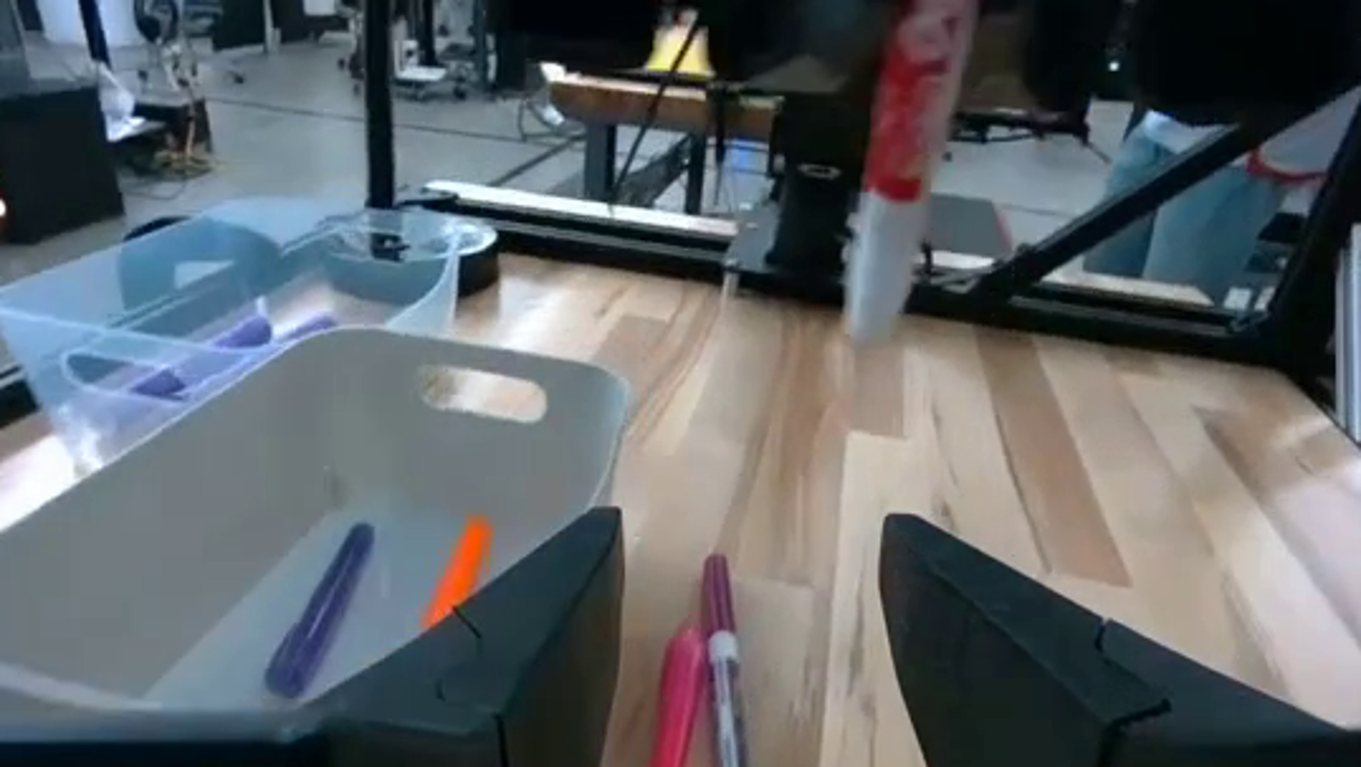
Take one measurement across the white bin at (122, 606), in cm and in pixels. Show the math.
True span ≈ 20.3 cm
Edge pixels: (26, 698), (561, 360)
Span in pixels = √((561 − 26)² + (698 − 360)²) = 633 px
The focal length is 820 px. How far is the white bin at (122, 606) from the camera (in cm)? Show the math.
Distance = focal length × true span ÷ span in pixels = 820 × 20.3 ÷ 633 = 26.3 cm
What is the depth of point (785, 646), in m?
0.319
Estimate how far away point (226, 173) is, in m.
3.739
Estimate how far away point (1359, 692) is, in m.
0.318
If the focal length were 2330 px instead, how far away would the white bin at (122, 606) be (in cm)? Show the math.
Distance = focal length × true span ÷ span in pixels = 2330 × 20.3 ÷ 633 = 74.7 cm
